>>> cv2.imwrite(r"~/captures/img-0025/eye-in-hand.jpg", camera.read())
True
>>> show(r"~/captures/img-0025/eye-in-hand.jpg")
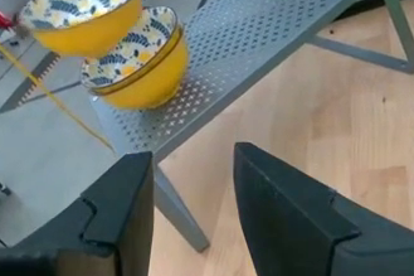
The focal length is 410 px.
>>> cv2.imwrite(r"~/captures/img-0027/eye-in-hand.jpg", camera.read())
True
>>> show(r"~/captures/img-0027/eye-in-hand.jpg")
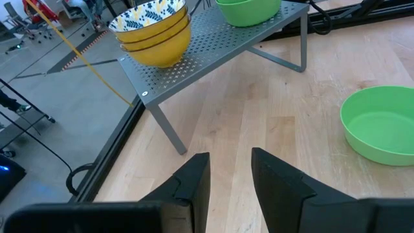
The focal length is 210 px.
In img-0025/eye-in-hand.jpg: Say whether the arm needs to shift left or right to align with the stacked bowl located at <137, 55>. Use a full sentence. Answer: To center on the stacked bowl located at <137, 55>, the arm must translate left.
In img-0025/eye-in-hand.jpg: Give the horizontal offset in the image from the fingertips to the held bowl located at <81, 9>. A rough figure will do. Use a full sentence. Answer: Relative to the jaws, the side-to-side position of the held bowl located at <81, 9> is 85 millimetres left.
